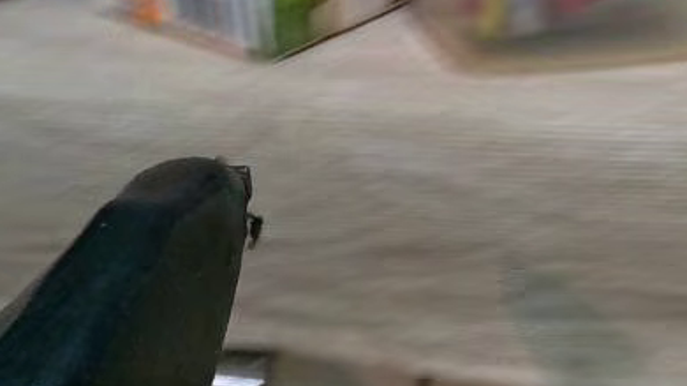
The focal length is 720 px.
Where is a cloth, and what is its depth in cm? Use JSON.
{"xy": [517, 230], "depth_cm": 15.1}
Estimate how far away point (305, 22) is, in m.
0.180
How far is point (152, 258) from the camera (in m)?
0.067
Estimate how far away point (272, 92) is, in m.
0.155
